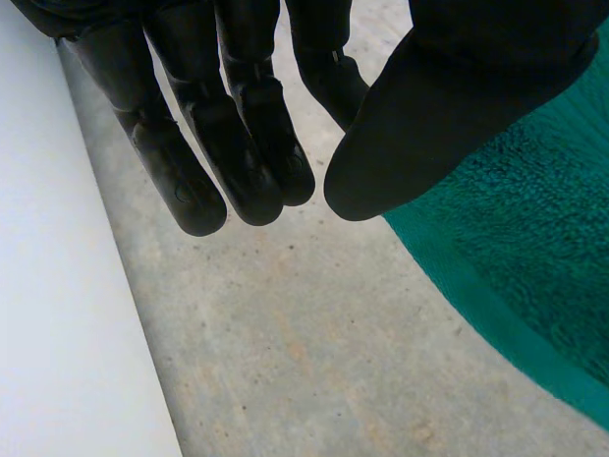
Does the white wall at (56,315) lie farther from the camera than the grey wall at (311,345)? True or false?
Answer:
False.
Could you work out the distance between point (17,273) and the grey wall at (311,345)? Answer in mm.
Answer:
394
What distance separates point (160,211) from the white wall at (56,315)? Answer in mm.
Answer:
318
How far is point (421,385) from where the picture was taken? Answer in mm.
Answer:
516
